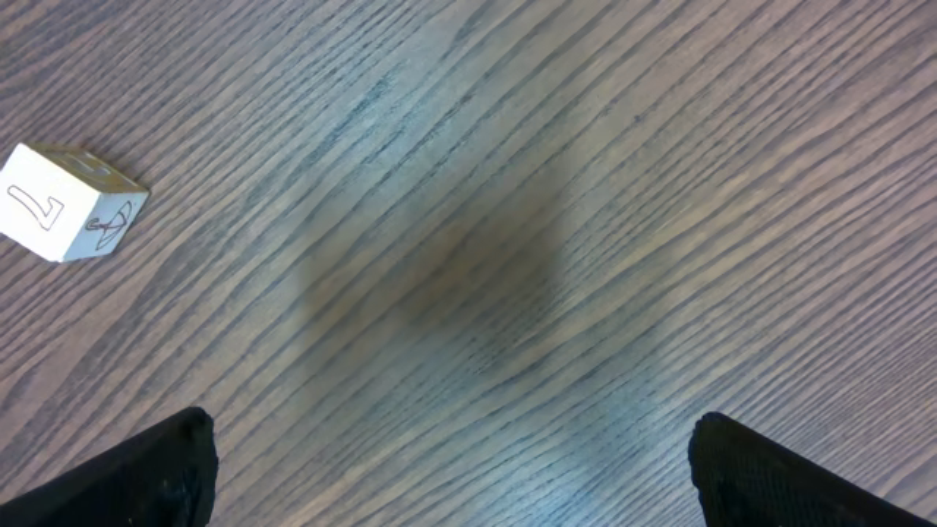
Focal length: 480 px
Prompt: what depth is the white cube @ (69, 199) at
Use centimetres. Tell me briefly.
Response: Maybe 16.0 centimeters.

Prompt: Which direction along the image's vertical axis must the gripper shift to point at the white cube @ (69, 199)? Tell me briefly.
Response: Up in the wrist-cam view.

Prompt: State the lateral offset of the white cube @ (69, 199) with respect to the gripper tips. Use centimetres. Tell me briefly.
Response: Just about 13.5 centimeters left.

